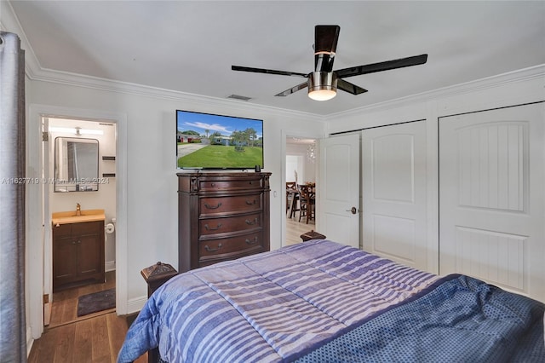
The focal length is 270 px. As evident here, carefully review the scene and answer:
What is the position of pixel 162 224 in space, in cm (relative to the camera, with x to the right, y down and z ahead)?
(-120, 47, 293)

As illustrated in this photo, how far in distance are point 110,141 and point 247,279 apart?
3.28m

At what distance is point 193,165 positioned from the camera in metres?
3.07

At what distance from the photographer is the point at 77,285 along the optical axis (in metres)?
3.36

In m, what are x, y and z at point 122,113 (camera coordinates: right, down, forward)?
(-1.50, -0.67, 2.68)

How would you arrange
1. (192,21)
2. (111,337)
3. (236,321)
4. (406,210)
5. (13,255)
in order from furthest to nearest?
(406,210) > (111,337) > (192,21) > (13,255) > (236,321)

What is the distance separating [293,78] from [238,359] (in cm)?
232

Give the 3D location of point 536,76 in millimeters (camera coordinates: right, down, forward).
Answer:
(2315, -924, 2367)

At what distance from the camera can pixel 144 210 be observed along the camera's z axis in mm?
2826

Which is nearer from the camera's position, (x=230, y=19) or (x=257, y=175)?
(x=230, y=19)

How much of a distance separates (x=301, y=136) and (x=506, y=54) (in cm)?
248

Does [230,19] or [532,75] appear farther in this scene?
[532,75]

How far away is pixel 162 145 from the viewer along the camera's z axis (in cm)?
292

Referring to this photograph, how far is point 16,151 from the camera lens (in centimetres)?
137

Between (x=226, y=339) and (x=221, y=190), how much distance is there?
5.90 feet

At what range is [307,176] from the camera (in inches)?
400

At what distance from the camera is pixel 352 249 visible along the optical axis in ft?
6.64

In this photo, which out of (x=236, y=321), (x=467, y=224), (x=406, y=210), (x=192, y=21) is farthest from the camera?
(x=406, y=210)

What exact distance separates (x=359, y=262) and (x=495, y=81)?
2.28 m

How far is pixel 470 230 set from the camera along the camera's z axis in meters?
2.79

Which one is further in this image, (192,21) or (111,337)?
(111,337)

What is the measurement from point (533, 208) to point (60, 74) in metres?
4.35

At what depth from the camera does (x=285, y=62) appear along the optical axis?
2.19 metres
